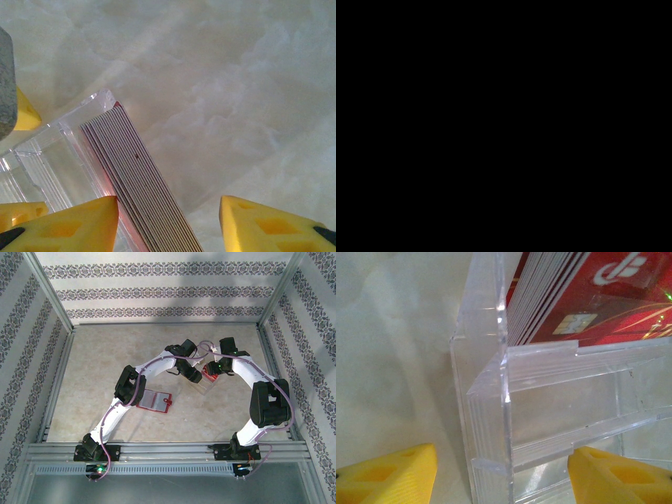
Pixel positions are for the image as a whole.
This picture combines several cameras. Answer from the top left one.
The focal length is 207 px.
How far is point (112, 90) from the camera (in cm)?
16.5
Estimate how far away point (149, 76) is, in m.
0.164
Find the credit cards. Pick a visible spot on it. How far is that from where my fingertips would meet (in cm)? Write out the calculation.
Where the fingertips would meet: pixel (169, 206), depth ~ 9.3 cm
Credit cards: pixel (136, 183), depth ~ 8.6 cm
Ahead = object depth - fingertip depth = 8.6 - 9.3 = -0.7 cm
Right of the fingertips ~ -1.4 cm
Down from the fingertips ~ -1.2 cm
Distance = sqrt(ahead**2 + right**2 + down**2) = sqrt((-0.7)**2 + (-1.4)**2 + (-1.2)**2) = 2.0 cm
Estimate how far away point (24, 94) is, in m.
0.166
